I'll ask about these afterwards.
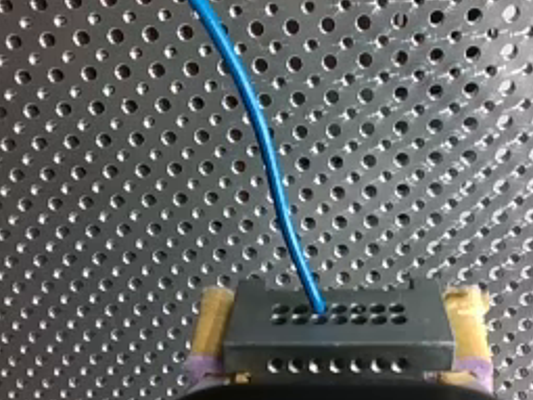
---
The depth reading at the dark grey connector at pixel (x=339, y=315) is 0.114 metres.
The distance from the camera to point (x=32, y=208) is 0.422 metres.
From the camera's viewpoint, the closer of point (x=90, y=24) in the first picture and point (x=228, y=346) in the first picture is point (x=228, y=346) in the first picture.
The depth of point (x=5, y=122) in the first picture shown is 0.401 metres.
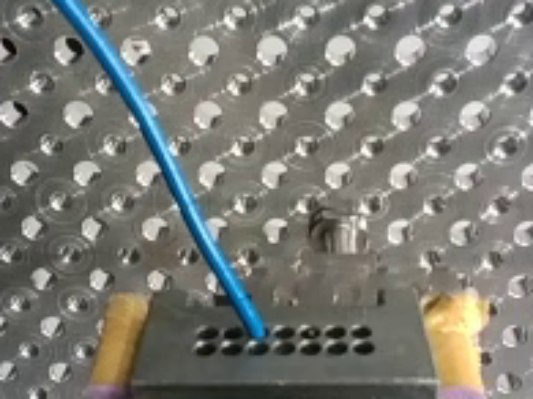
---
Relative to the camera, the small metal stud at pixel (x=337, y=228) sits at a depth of 0.276 metres.
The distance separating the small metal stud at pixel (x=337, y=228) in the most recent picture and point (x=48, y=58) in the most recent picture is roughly 0.110 metres.
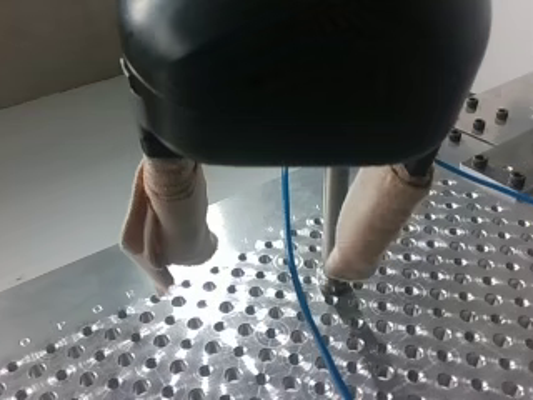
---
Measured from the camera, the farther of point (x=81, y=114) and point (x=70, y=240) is point (x=81, y=114).
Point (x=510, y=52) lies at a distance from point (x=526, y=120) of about 1.397 metres.
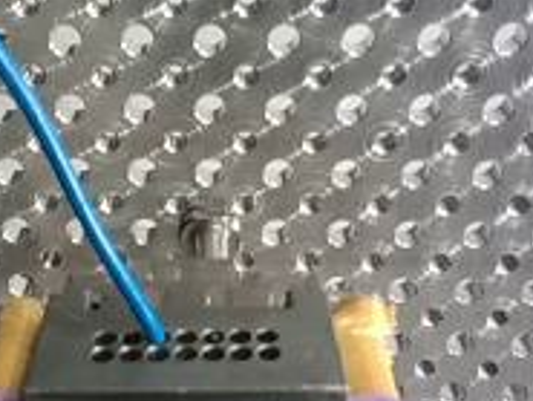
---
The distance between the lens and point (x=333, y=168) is 0.281 metres.
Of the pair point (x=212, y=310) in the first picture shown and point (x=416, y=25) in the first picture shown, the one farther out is point (x=416, y=25) in the first picture shown.
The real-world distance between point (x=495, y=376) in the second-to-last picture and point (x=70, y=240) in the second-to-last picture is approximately 1.401 metres.
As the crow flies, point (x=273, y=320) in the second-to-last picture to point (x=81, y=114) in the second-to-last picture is 2.094 metres.
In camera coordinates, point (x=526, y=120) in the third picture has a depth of 0.441 metres.
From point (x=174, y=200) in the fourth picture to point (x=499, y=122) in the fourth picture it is 0.105 metres.
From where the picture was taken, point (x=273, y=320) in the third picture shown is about 0.273 metres away.
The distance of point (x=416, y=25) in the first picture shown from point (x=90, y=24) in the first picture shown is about 0.183 metres.
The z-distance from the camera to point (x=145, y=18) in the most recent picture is 0.255 metres.
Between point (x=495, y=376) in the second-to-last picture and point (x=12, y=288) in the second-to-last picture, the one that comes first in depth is point (x=495, y=376) in the second-to-last picture.
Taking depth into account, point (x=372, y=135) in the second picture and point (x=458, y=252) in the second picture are 0.055 metres apart.
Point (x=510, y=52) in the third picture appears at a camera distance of 1.659 metres.
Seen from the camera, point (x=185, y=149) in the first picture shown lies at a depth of 0.392 metres.
